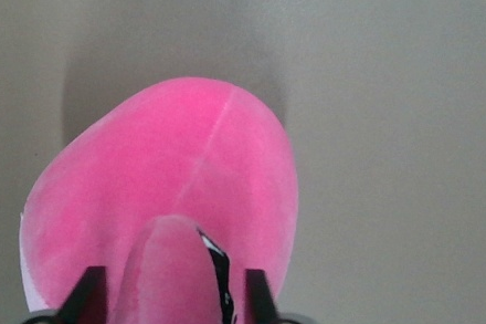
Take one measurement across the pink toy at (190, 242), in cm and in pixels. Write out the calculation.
True size ≈ 11.5 cm
Edge pixels: (20, 242), (292, 242)
Size in the image = 292 − 20 = 272 px
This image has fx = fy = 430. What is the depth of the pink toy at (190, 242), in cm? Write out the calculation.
Distance = focal length × true size ÷ size in the image = 430 × 11.5 ÷ 272 = 18.2 cm
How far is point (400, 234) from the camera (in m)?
0.285
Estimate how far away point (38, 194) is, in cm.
18.2
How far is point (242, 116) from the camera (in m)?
0.192
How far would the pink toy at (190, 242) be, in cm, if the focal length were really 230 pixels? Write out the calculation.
Distance = focal length × true size ÷ size in the image = 230 × 11.5 ÷ 272 = 9.7 cm
